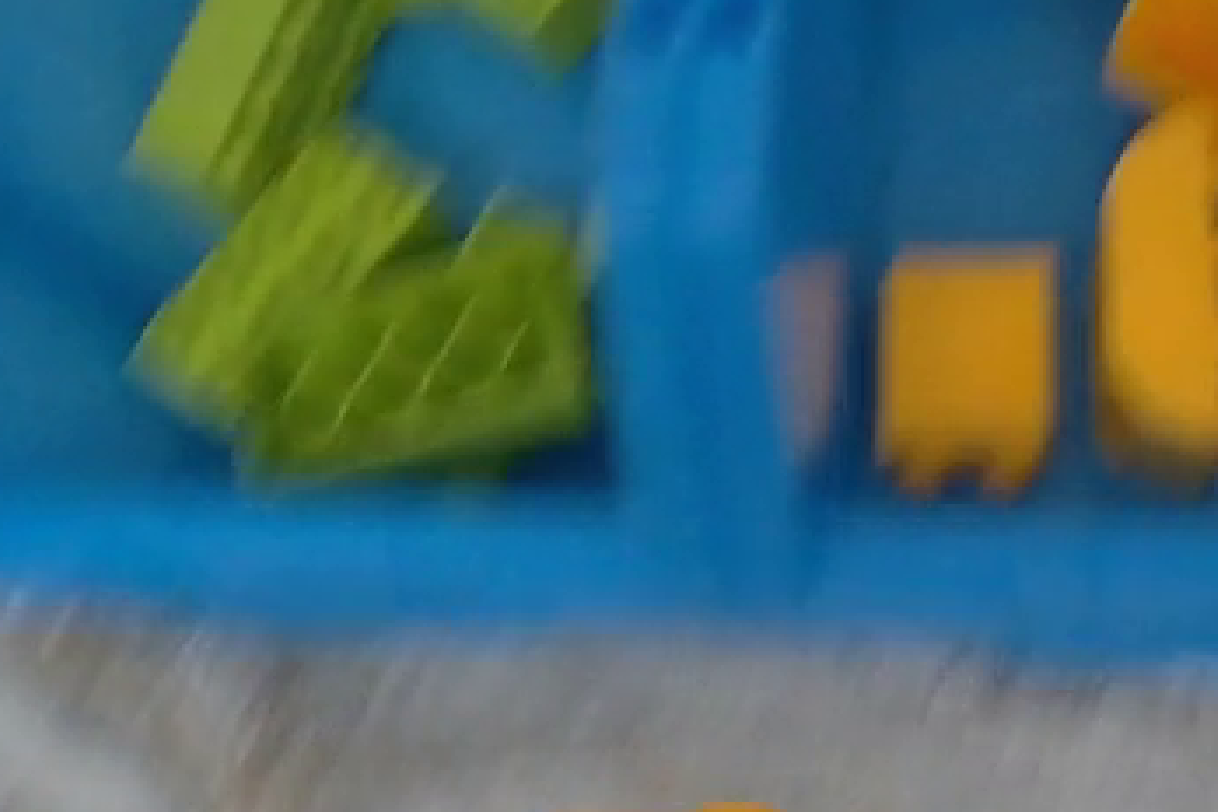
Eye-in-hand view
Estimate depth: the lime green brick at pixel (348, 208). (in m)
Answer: 0.282 metres
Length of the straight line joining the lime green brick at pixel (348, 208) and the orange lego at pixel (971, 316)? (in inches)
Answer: 5.1 inches
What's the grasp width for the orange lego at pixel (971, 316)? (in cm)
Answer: 3.3 centimetres
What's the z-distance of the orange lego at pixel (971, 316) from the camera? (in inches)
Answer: 10.3 inches
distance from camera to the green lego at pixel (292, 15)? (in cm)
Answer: 28.9 centimetres
